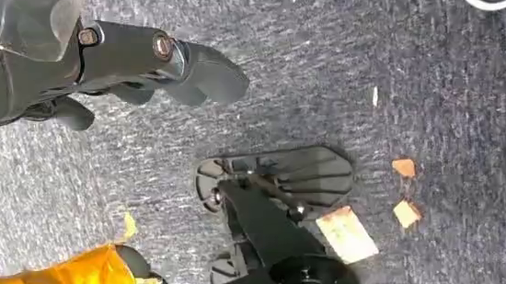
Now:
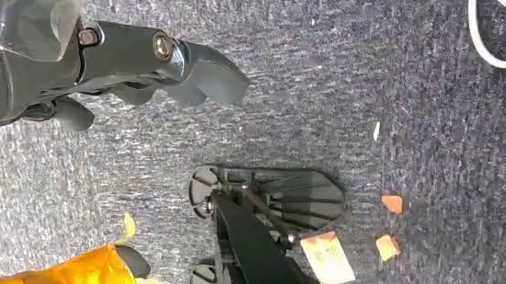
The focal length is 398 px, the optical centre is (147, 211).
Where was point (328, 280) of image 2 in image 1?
[351, 257]
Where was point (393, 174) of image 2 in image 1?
[399, 137]
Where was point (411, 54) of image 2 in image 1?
[398, 14]
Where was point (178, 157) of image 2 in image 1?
[182, 155]
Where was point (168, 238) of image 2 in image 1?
[183, 238]
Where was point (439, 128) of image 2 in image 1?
[439, 83]
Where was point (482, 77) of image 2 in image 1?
[474, 24]
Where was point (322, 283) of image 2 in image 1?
[345, 261]
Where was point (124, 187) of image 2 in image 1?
[133, 194]
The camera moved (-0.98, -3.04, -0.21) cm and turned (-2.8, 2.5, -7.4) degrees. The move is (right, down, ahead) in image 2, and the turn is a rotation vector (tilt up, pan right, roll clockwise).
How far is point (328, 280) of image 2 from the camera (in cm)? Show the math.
Match in image 1: (351, 257)
Lens distortion: small
With the camera's turn undone = (351, 257) rotated by (2.8, -2.5, 7.4) degrees = (322, 261)
Parallax in y = 261 - 280 = -19 px
Pixels from centre = 261 - 211 = 50 px
Depth = (focal length * move down - pixels from centre * move ahead) / parallax = (398 * (-3.04) - 50 * (-0.21)) / (-19) = (-1209.92 - (-10.5)) / (-19) = -1199.42 / (-19) = 63.1 cm
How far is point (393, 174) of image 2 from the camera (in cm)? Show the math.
Match in image 1: (399, 137)
Lens distortion: small
With the camera's turn undone = (399, 137) rotated by (2.8, -2.5, 7.4) degrees = (386, 151)
Parallax in y = 151 - 174 = -23 px
Pixels from centre = 151 - 211 = -60 px
Depth = (focal length * move down - pixels from centre * move ahead) / parallax = (398 * (-3.04) - (-60) * (-0.21)) / (-23) = (-1209.92 - 12.6) / (-23) = -1222.52 / (-23) = 53.2 cm
